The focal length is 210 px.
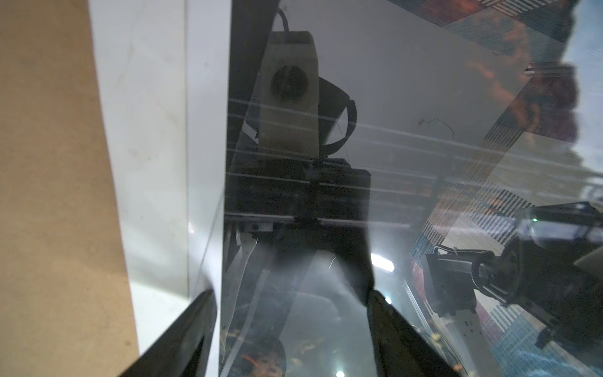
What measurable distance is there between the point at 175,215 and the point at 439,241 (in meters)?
0.101

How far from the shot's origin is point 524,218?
0.261ft

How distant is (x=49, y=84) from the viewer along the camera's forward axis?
0.194 ft

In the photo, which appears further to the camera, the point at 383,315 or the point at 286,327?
the point at 286,327

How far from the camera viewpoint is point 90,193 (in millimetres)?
72

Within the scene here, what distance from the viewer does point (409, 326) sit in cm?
7.0

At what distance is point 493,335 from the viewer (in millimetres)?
106

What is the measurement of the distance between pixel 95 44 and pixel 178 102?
0.93 inches

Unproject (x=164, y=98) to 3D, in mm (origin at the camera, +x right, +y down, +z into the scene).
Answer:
(-36, -22, 60)

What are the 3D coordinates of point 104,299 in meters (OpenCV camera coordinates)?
(-0.080, 0.048, 0.091)

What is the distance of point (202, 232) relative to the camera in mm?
78

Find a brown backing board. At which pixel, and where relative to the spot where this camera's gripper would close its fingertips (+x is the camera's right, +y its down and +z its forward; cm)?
[59,195], offset (-7.8, -4.6, -2.2)

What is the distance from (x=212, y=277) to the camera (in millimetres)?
86

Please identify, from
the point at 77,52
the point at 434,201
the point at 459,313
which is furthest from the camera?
the point at 459,313

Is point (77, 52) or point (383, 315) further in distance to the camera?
point (383, 315)

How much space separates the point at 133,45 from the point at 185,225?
2.06 inches

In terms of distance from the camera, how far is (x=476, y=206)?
0.077 metres

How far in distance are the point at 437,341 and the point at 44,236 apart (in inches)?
7.03
